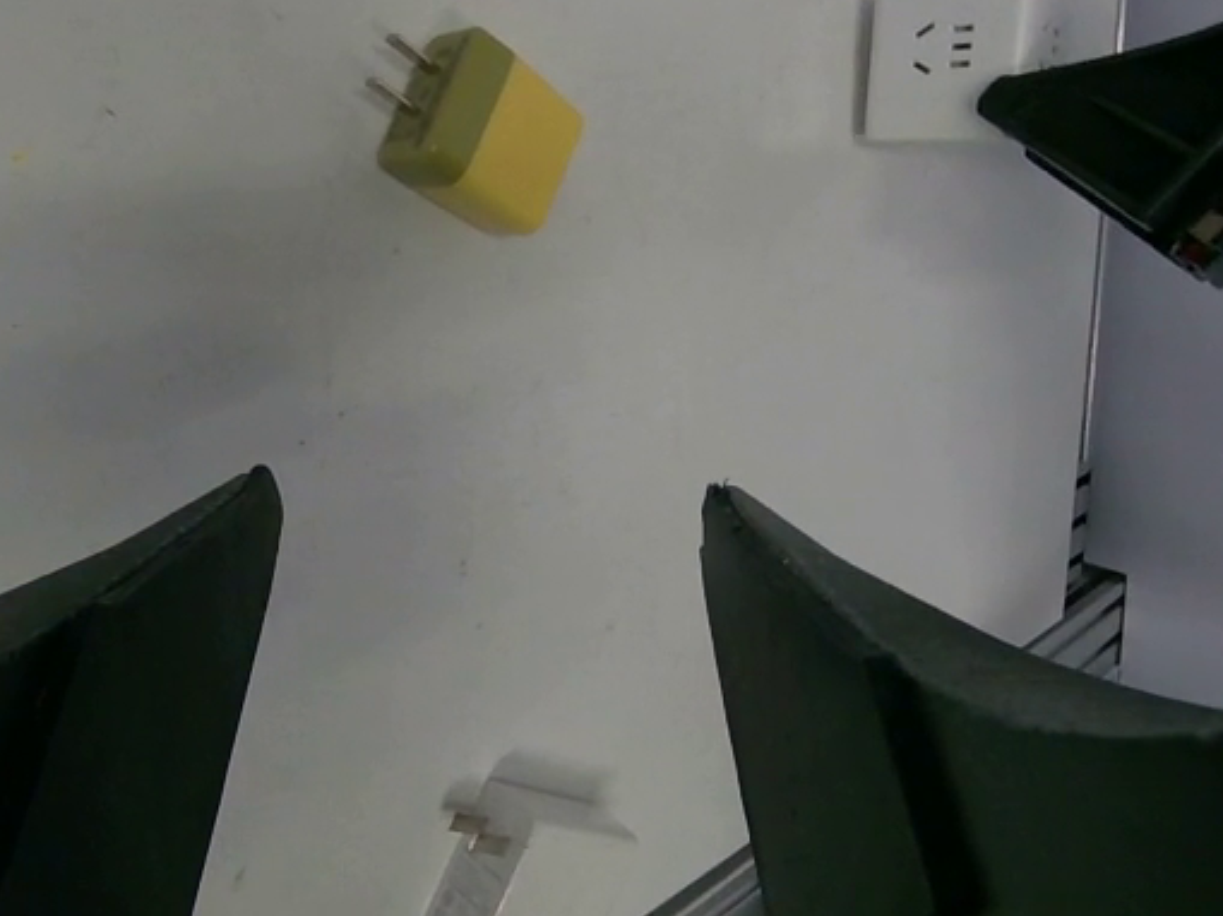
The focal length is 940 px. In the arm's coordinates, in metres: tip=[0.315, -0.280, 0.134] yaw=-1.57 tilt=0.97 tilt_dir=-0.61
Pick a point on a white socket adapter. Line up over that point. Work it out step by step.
White socket adapter: pixel (952, 34)
Going straight down, the gripper lands at: (205, 406)
Offset right in the image ≈ 0.272 m
Offset up in the image ≈ 0.125 m
Image right, in the arm's axes = (cos(yaw), sin(yaw)) = (cos(-1.57), sin(-1.57)) = (0.001, -1.000)
Image up, in the arm's axes = (-sin(yaw), cos(yaw)) = (1.000, 0.001)
Move = offset right · image right + offset up · image up = 0.272 · (0.001, -1.000) + 0.125 · (1.000, 0.001) = (0.125, -0.272) m
Target = tip + move = (0.315, -0.280) + (0.125, -0.272) = (0.440, -0.552) m
Distance to move = √(0.125² + (-0.272)²) = 0.299 m
Lined up already (within 0.02 m)? 0.299 ≥ 0.02, so no
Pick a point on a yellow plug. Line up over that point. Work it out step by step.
Yellow plug: pixel (484, 135)
Going straight down, the gripper lands at: (205, 406)
Offset right in the image ≈ 0.066 m
Offset up in the image ≈ 0.070 m
Image right, in the arm's axes = (cos(yaw), sin(yaw)) = (cos(-1.57), sin(-1.57)) = (0.001, -1.000)
Image up, in the arm's axes = (-sin(yaw), cos(yaw)) = (1.000, 0.001)
Move = offset right · image right + offset up · image up = 0.066 · (0.001, -1.000) + 0.070 · (1.000, 0.001) = (0.070, -0.066) m
Target = tip + move = (0.315, -0.280) + (0.070, -0.066) = (0.385, -0.346) m
Distance to move = √(0.070² + (-0.066)²) = 0.096 m
Lined up already (within 0.02 m)? 0.096 ≥ 0.02, so no
